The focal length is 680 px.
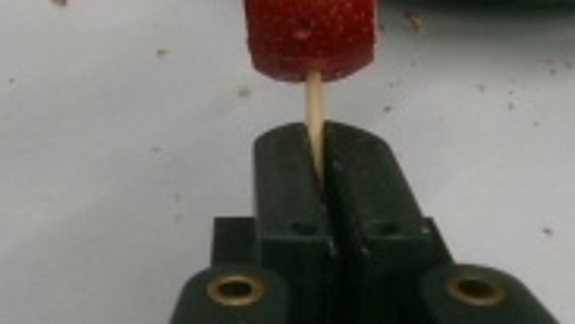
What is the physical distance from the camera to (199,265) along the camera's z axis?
141 millimetres

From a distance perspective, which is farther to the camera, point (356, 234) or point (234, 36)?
point (234, 36)

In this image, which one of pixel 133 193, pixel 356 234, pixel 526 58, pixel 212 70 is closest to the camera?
pixel 356 234

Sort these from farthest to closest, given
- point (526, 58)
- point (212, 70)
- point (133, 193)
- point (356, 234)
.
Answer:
point (526, 58)
point (212, 70)
point (133, 193)
point (356, 234)

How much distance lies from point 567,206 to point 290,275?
0.364ft

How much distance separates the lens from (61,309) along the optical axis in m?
0.131

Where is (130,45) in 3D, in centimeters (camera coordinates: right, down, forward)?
(-4.1, -3.0, 17.2)

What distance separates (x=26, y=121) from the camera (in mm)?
154

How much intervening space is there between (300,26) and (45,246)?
8.1 cm

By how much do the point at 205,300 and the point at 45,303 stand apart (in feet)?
0.247

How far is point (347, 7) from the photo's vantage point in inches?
3.35

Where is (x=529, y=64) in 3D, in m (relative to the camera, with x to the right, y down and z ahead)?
(0.066, -0.027, 0.191)

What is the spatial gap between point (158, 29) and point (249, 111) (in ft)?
0.114

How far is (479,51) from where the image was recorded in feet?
0.625

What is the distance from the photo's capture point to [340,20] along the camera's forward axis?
3.37 inches

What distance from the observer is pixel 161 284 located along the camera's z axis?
13.8 centimetres

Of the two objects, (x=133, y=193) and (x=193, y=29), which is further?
(x=193, y=29)

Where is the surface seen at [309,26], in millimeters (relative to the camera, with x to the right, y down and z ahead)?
(3, -17, 86)

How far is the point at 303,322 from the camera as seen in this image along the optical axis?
0.076 m

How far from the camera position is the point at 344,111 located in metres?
0.171

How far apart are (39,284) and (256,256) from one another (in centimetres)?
7.3

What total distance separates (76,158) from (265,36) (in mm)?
78

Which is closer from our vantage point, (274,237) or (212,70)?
(274,237)
